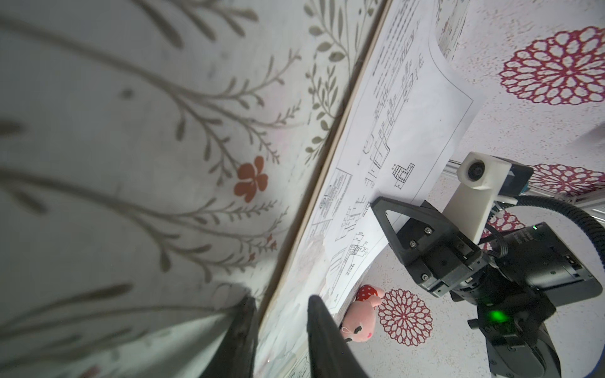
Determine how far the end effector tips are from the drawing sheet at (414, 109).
19.4 centimetres in a straight line.
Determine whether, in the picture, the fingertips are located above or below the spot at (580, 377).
The fingertips appear above the spot at (580, 377) in the picture.
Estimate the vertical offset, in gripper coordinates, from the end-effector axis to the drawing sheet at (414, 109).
Move 6.1 centimetres up.
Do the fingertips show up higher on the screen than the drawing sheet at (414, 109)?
No.
